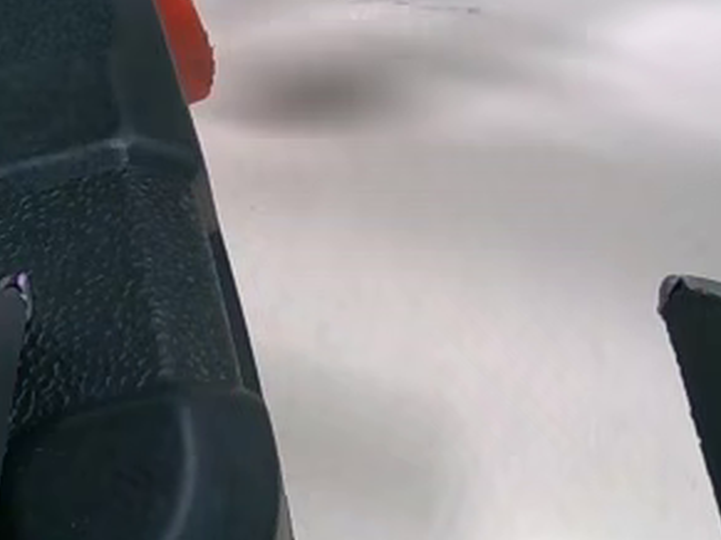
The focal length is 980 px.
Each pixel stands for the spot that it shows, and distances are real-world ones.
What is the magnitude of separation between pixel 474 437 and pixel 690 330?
0.228 feet

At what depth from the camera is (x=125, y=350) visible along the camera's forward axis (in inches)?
3.89

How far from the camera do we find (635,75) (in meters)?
0.216

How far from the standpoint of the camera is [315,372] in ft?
0.553

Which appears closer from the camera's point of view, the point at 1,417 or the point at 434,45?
the point at 1,417

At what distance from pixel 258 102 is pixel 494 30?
5.6 centimetres

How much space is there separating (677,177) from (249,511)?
0.138 meters

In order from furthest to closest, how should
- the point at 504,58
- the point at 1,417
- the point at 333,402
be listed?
the point at 504,58
the point at 333,402
the point at 1,417

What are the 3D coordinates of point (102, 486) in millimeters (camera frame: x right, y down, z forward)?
(-24, 21, 91)

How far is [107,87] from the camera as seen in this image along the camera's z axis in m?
0.113

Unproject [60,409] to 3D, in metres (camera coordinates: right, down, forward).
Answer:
(-0.030, 0.014, 0.095)

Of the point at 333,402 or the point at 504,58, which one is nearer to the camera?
the point at 333,402

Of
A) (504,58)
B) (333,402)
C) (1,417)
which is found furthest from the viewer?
(504,58)

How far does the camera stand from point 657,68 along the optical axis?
218 millimetres

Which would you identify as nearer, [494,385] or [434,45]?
[494,385]

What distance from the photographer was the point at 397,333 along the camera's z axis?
6.88 inches

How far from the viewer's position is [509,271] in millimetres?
185

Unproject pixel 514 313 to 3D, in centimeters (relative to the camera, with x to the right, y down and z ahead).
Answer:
(2.7, 0.8, 18.0)

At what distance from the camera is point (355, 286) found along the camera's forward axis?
179 millimetres

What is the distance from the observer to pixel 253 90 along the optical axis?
202 mm

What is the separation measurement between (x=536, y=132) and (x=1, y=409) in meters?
0.139
